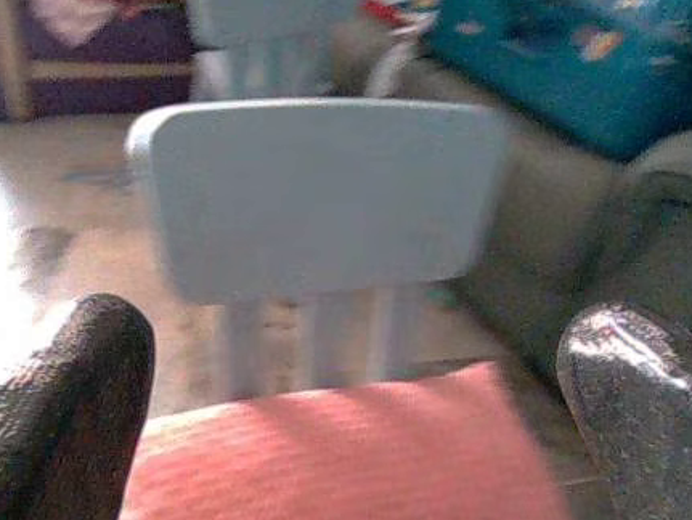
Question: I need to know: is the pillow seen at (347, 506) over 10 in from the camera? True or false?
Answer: true

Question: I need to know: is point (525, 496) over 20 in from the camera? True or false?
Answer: true

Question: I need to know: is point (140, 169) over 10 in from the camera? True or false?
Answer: true

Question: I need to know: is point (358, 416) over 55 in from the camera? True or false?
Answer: false

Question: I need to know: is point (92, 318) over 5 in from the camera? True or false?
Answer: false

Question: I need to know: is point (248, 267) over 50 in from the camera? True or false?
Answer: false

